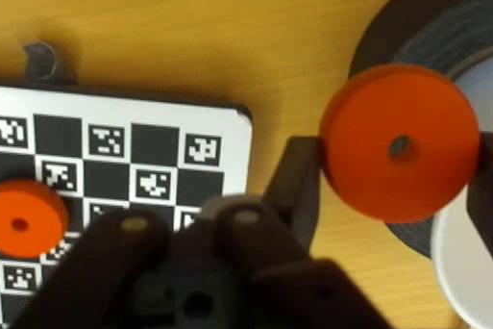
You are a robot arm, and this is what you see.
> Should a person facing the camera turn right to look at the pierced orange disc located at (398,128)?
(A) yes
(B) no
B
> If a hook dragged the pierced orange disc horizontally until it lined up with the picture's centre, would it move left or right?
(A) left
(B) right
A
